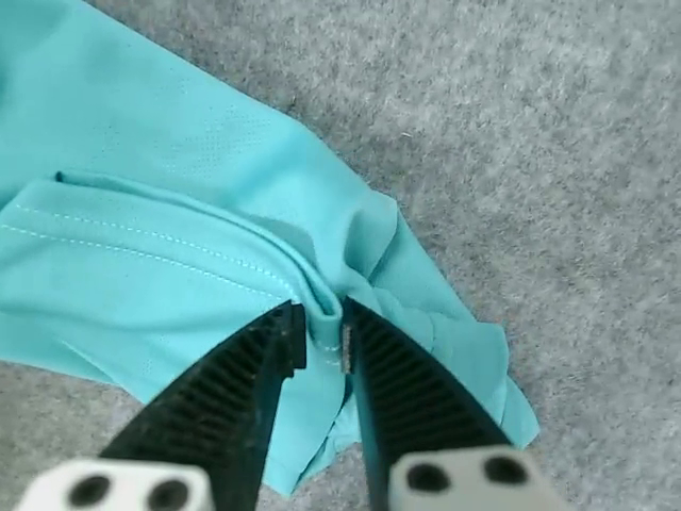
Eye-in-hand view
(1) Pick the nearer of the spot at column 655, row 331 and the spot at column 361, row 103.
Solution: The spot at column 361, row 103.
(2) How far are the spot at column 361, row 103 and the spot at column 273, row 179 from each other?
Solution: Approx. 0.039 meters.
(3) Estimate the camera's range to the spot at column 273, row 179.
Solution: Approx. 0.160 meters.
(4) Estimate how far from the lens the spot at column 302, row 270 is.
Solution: Approx. 0.159 meters.
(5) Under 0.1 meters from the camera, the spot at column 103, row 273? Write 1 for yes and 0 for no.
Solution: 0
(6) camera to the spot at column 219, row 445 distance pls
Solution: Approx. 0.084 meters.
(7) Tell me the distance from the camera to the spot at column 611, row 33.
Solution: Approx. 0.160 meters.
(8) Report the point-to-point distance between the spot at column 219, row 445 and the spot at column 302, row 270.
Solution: Approx. 0.080 meters.
